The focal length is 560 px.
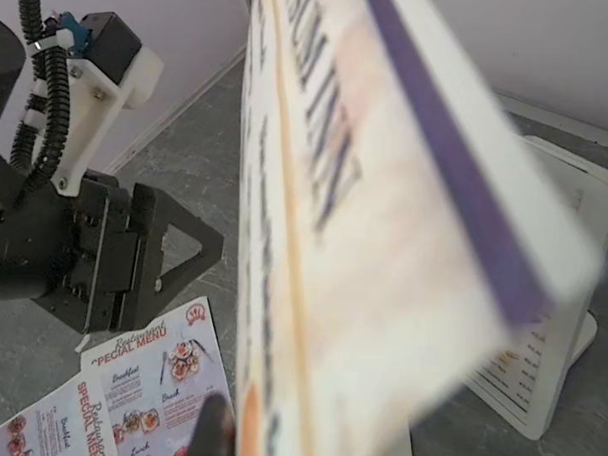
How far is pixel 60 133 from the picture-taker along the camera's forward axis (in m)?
0.221

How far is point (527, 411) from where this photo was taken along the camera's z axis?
45.3 cm

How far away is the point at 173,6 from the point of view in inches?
28.94

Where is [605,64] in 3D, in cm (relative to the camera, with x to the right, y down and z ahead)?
(28.0, -14.8, 55.6)

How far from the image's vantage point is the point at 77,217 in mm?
250

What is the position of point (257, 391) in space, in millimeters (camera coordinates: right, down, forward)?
(-6, 18, 75)

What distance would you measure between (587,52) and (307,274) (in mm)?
580

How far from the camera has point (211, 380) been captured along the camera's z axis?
540mm

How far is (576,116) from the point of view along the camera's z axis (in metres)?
0.615

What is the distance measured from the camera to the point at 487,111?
63 millimetres

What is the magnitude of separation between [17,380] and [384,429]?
0.616 metres

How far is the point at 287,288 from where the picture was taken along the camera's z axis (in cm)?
7.5

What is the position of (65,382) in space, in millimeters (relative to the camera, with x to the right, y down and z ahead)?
(-238, 140, 570)

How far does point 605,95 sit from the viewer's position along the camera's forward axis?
57.8 centimetres
